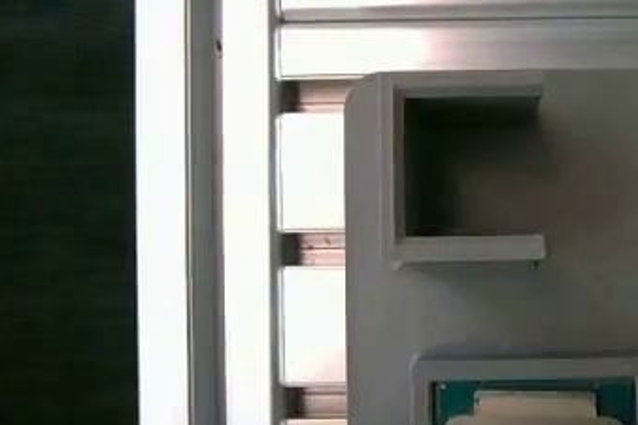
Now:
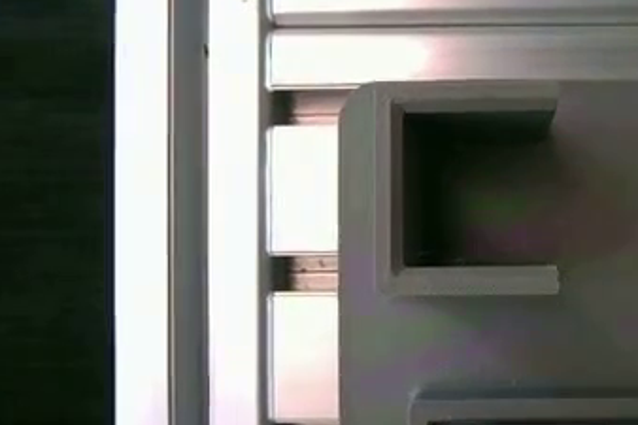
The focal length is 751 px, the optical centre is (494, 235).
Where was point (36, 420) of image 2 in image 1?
[39, 414]
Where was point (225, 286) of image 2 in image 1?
[240, 261]
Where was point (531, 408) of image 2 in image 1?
[522, 368]
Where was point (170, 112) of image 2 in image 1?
[188, 100]
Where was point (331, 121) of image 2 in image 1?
[337, 109]
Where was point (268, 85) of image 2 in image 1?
[278, 76]
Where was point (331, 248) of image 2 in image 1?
[337, 225]
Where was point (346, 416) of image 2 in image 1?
[353, 377]
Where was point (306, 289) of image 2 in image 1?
[314, 264]
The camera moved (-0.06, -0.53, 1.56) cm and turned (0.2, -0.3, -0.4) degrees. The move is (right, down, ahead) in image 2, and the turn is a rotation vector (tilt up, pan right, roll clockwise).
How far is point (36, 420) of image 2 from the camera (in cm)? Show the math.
Same point in image 1: (39, 414)
Lens distortion: small
With the camera's turn undone = (39, 414) rotated by (-0.2, 0.3, 0.4) degrees = (43, 413)
Parallax in x = 43 - 36 = 7 px, too small to triangulate
Depth by eye ≈ 100.9 cm
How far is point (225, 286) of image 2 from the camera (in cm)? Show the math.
Same point in image 1: (240, 261)
Lens distortion: small
With the camera's turn undone = (240, 261) rotated by (-0.2, 0.3, 0.4) degrees = (244, 262)
Parallax in y = 262 - 286 = -24 px
Pixels from centre = 262 - 235 = 27 px
Depth = (focal length · move down - pixels from centre · move ahead) / parallax = (751 · (-0.53) - 27 · 1.56) / (-24) = (-398.03 - 42.12) / (-24) = -440.15 / (-24) = 18.3 cm
